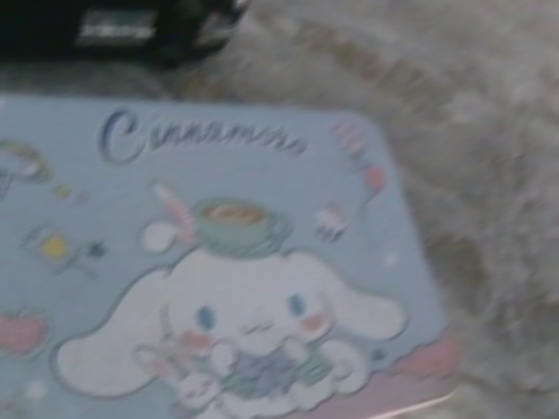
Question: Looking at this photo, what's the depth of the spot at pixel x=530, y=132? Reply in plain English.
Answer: Roughly 46.7 centimetres.

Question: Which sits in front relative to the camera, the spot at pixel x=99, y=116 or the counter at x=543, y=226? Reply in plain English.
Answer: The nearer one is the spot at pixel x=99, y=116.

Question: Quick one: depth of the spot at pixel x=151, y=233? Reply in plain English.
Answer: About 21.6 centimetres.

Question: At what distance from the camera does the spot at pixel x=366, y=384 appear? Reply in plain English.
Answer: Looks like 22.6 centimetres.

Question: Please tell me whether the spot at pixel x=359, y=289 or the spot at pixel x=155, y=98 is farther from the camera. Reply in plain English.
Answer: I'd go with the spot at pixel x=155, y=98.

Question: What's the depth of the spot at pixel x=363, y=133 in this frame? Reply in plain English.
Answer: Estimated at 28.0 centimetres.

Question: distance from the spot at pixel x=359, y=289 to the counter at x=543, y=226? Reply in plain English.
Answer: Somewhere around 24.0 centimetres.

